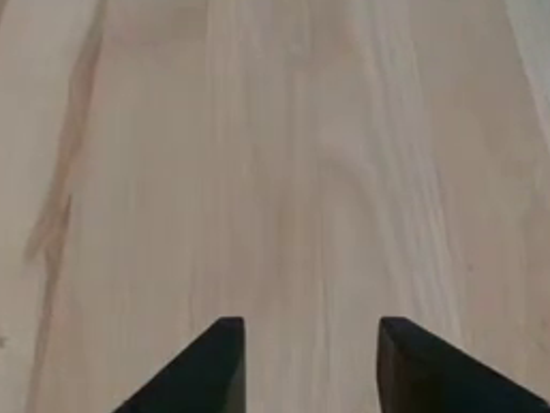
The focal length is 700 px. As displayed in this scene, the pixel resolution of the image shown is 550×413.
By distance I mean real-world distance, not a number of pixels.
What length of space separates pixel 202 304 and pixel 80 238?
52mm

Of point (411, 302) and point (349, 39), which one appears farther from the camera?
point (349, 39)

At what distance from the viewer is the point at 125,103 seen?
0.935ft

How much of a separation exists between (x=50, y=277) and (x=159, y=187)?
53 mm

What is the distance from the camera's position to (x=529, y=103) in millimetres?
297

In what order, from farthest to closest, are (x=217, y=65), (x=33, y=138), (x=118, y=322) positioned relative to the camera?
(x=217, y=65) → (x=33, y=138) → (x=118, y=322)

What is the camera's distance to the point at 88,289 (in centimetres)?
23.6

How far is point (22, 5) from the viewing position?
316 millimetres

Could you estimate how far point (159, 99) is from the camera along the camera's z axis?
0.288m

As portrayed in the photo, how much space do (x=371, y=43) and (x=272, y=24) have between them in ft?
0.148

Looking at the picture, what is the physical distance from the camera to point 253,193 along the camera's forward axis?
0.863ft

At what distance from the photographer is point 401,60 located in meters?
0.309

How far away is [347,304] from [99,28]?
17.0 cm

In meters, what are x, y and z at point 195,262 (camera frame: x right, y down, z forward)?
(-0.028, 0.020, 0.244)

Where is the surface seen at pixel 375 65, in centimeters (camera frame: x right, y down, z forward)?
(4.3, -6.1, 30.6)

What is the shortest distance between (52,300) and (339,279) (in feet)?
0.325

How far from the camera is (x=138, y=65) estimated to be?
0.298 meters

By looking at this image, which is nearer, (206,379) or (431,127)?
(206,379)

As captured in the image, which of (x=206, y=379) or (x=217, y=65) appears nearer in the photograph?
(x=206, y=379)

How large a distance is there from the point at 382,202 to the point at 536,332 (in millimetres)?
71

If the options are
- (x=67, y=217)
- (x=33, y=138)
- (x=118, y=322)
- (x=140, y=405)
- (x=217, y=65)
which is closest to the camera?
(x=140, y=405)

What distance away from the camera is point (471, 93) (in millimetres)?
300

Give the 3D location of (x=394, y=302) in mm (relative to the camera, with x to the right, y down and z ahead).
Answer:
(41, 33, 240)
